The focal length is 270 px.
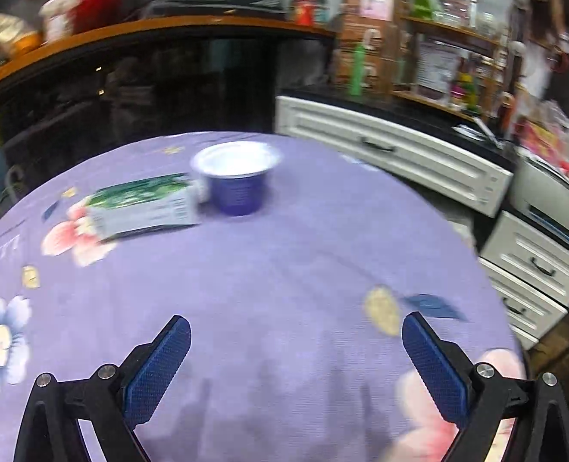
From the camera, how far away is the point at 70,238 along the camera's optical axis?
249 millimetres

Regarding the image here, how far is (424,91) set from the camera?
719 millimetres

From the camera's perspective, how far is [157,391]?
0.073 m

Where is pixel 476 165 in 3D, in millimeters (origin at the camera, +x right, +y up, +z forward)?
(504, 180, 547)

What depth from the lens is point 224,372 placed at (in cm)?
15.5

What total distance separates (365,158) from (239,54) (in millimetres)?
1054

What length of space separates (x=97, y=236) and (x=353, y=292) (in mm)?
286

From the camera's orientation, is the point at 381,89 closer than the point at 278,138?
No

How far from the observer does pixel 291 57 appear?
118.1 centimetres

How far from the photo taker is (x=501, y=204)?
55.1 centimetres

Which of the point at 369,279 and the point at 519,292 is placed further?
the point at 519,292

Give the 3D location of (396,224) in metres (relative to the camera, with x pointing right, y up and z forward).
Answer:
(0.130, 0.008, 0.287)

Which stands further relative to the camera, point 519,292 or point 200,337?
point 519,292

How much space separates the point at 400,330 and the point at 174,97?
5.472ft

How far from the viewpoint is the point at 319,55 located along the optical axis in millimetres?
1040

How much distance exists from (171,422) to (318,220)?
236 millimetres

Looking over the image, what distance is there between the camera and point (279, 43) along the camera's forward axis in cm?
115.3

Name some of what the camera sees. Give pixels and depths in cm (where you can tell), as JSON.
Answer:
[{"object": "purple flowered tablecloth", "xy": [279, 271], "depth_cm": 22.8}, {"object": "printer", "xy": [563, 206]}, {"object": "blue plastic cup", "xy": [236, 180], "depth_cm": 25.7}]
